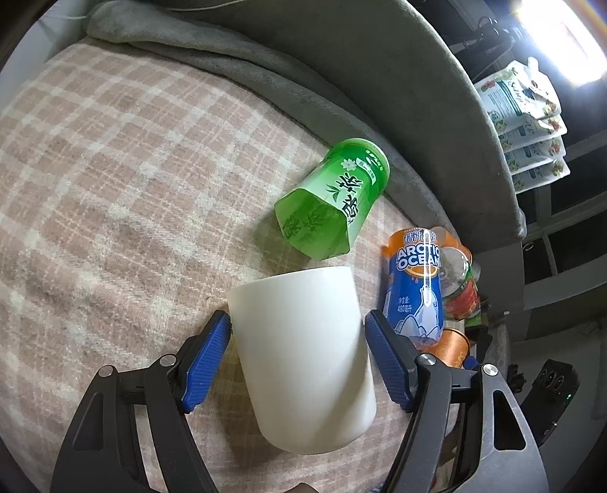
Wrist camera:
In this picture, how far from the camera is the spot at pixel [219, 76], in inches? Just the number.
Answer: 7.2
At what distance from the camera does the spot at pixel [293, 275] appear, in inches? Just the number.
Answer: 3.9
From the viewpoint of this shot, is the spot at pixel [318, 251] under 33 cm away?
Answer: Yes
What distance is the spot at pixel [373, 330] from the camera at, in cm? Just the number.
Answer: 10.1
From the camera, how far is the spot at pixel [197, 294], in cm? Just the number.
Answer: 13.3
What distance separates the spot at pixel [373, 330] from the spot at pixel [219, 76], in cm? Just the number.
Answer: 26.2
